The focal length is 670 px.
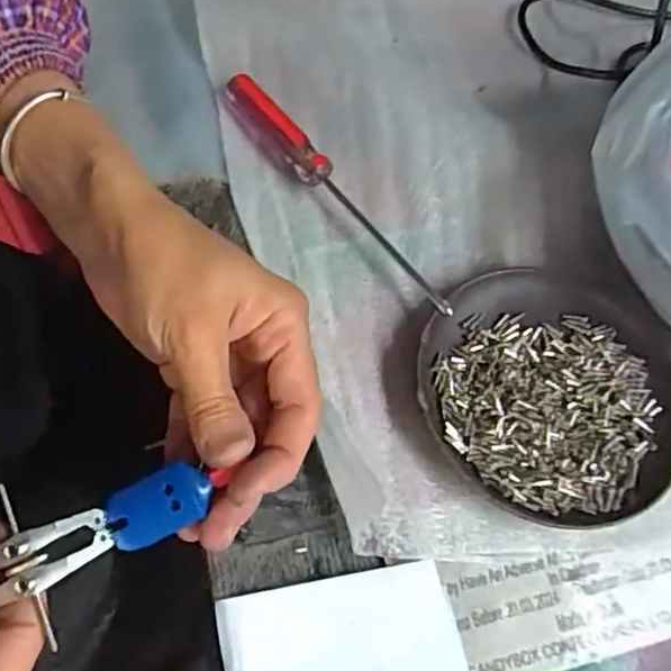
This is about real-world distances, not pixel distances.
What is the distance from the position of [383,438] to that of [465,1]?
30.0cm

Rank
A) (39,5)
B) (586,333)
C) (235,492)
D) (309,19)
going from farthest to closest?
1. (309,19)
2. (586,333)
3. (39,5)
4. (235,492)

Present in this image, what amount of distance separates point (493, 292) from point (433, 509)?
10.7 cm

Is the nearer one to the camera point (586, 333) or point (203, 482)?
point (203, 482)

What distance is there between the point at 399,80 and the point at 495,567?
0.259m

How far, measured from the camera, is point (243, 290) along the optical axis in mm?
253

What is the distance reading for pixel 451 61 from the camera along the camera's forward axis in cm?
40.5

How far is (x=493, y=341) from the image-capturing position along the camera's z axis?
1.099 feet

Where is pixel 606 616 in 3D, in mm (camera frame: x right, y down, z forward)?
(109, 114, 306)

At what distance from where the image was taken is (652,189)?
0.296 m

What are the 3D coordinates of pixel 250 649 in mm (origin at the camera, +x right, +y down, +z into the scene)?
(-36, 125, 280)

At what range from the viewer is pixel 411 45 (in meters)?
0.413

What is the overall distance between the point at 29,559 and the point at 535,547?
20.8cm

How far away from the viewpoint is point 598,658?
29.9 centimetres

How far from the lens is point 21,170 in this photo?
0.909ft

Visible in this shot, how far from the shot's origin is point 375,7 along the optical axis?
0.429 meters

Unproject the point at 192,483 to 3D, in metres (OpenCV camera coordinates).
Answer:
(-0.053, 0.053, 0.242)

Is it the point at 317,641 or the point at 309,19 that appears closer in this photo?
the point at 317,641

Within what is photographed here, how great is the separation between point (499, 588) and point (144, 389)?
0.260 meters

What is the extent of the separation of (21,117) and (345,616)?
9.95 inches

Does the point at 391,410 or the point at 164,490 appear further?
the point at 391,410

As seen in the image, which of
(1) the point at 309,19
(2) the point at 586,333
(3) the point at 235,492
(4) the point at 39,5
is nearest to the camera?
(3) the point at 235,492

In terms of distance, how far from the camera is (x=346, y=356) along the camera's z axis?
33.0cm
